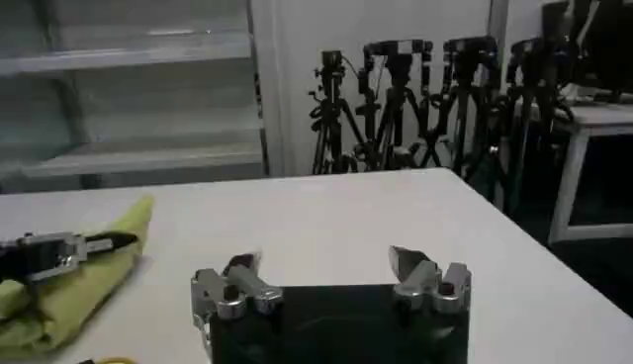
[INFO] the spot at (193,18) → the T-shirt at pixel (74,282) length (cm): 137.9
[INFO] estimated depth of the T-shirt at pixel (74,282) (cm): 32.6
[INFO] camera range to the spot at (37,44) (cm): 132.6
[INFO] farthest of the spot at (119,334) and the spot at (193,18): spot at (193,18)
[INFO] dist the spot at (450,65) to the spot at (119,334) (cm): 147.7
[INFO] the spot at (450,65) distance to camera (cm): 140.1
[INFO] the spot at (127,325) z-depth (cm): 34.7
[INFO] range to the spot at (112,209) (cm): 63.8
